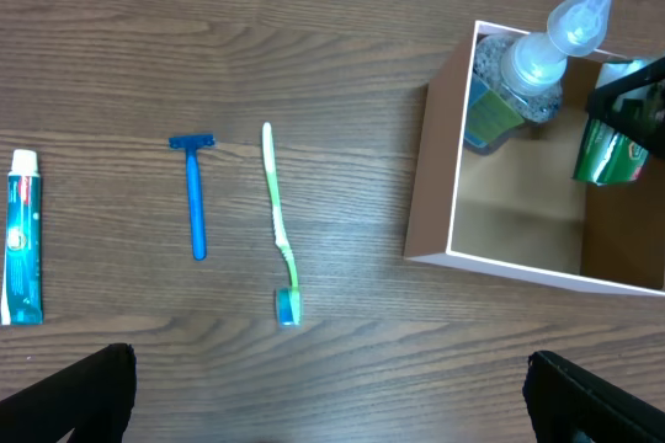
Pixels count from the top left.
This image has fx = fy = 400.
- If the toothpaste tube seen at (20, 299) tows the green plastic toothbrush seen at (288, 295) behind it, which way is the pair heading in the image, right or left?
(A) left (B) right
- A
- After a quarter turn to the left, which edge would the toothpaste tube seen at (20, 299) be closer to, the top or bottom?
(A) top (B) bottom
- B
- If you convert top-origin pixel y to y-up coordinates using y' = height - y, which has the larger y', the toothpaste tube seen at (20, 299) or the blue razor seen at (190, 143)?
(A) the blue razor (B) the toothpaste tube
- A
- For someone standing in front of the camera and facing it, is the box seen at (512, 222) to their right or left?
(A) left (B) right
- A
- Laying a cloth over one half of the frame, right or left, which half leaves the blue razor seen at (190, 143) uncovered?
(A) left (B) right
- B
